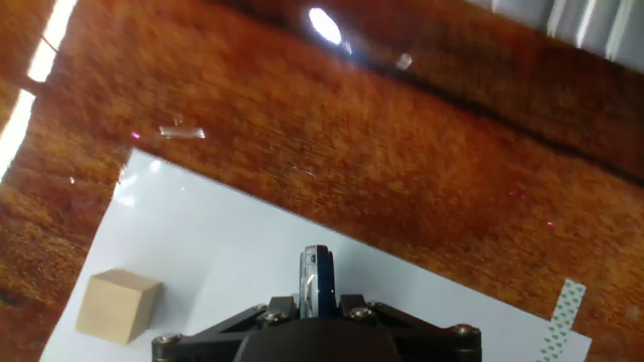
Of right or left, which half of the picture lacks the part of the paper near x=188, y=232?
right
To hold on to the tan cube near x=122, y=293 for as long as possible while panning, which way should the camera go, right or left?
left
